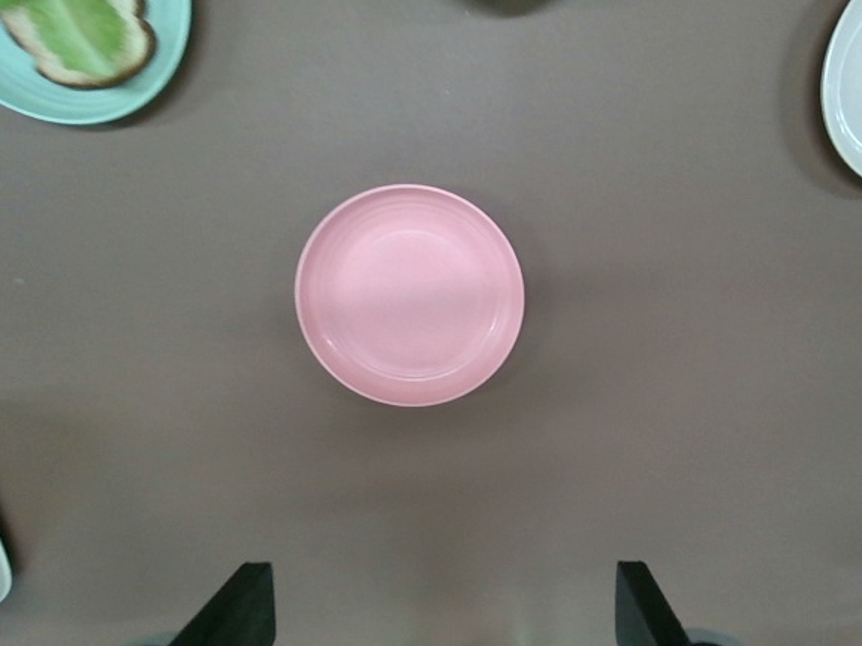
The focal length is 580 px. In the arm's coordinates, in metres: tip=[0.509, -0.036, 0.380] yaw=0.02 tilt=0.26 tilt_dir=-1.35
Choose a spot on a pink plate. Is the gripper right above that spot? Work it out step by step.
Pink plate: at (410, 296)
Where the gripper would land: (449, 282)
Offset right in the image ≈ -0.035 m
Offset up in the image ≈ -0.012 m
Image right, in the arm's axes = (cos(yaw), sin(yaw)) = (cos(0.02), sin(0.02)) = (1.000, 0.020)
Image up, in the arm's axes = (-sin(yaw), cos(yaw)) = (-0.020, 1.000)
Move = offset right · image right + offset up · image up = -0.035 · (1.000, 0.020) + (-0.012) · (-0.020, 1.000) = (-0.035, -0.013) m
Target = tip + move = (0.509, -0.036) + (-0.035, -0.013) = (0.474, -0.049) m
Distance to move = √((-0.035)² + (-0.013)²) = 0.037 m
Lined up (within 0.02 m)? 0.037 ≥ 0.02, so no
